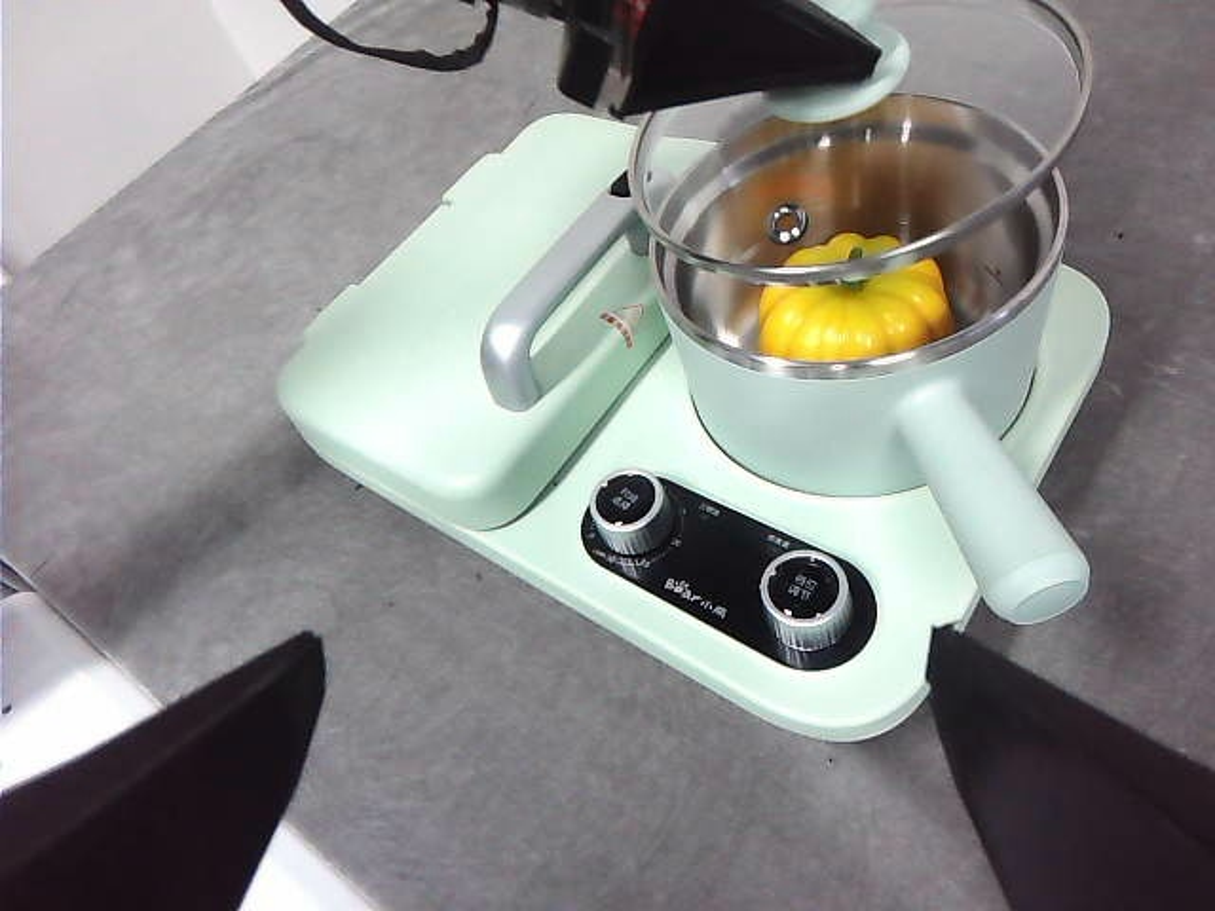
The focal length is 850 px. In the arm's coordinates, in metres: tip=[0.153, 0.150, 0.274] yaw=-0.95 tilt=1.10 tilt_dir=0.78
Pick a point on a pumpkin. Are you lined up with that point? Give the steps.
Pumpkin: pixel (855, 304)
Where the gripper would land if it went straight down: below the image
Offset right in the image ≈ 0.056 m
Offset up in the image ≈ 0.218 m
Image right, in the arm's axes = (cos(yaw), sin(yaw)) = (cos(-0.95), sin(-0.95)) = (0.582, -0.813)
Image up, in the arm's axes = (-sin(yaw), cos(yaw)) = (0.813, 0.582)
Move = offset right × image right + offset up × image up = 0.056 × (0.582, -0.813) + 0.218 × (0.813, 0.582) = (0.210, 0.081) m
Target = tip + move = (0.153, 0.150) + (0.210, 0.081) = (0.363, 0.231) m
Length of the move = √(0.210² + 0.081²) = 0.225 m
Lined up (within 0.02 m)? 0.225 ≥ 0.02, so no
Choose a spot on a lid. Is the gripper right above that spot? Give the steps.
Lid: pixel (864, 143)
Where the gripper would land if it went straight down: below the image
Offset right in the image ≈ 0.074 m
Offset up in the image ≈ 0.284 m
Image right, in the arm's axes = (cos(yaw), sin(yaw)) = (cos(-0.95), sin(-0.95)) = (0.582, -0.813)
Image up, in the arm's axes = (-sin(yaw), cos(yaw)) = (0.813, 0.582)
Move = offset right × image right + offset up × image up = 0.074 × (0.582, -0.813) + 0.284 × (0.813, 0.582) = (0.274, 0.105) m
Target = tip + move = (0.153, 0.150) + (0.274, 0.105) = (0.427, 0.255) m
Length of the move = √(0.274² + 0.105²) = 0.293 m
Lined up (within 0.02 m)? 0.293 ≥ 0.02, so no
